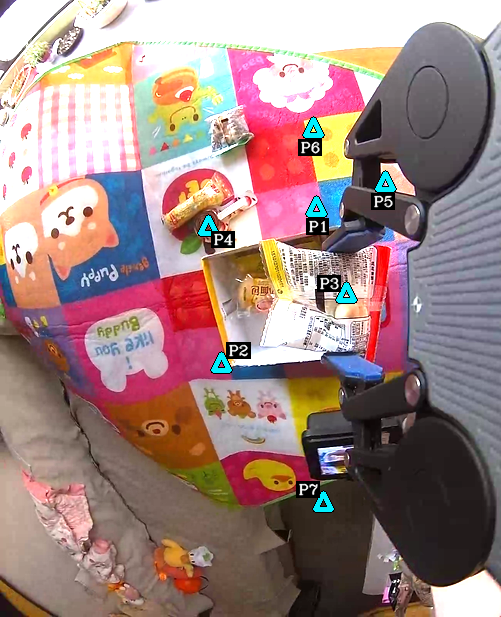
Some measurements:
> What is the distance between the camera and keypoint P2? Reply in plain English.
19.3 inches.
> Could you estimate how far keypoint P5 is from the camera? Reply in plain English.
Roughly 13.4 inches.
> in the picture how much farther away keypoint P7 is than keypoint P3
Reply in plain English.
Keypoint P7 is 37.4 inches farther back.
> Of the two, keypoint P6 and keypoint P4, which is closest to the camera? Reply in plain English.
Going with keypoint P6.
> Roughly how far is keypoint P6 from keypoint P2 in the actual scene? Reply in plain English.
Best guess: 16.0 inches.
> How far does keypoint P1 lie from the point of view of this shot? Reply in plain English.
15.2 inches, roughly.
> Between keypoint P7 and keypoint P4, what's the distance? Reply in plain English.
Looks like 50.1 inches.
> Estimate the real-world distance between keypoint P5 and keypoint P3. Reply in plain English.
Looks like 11.7 inches.
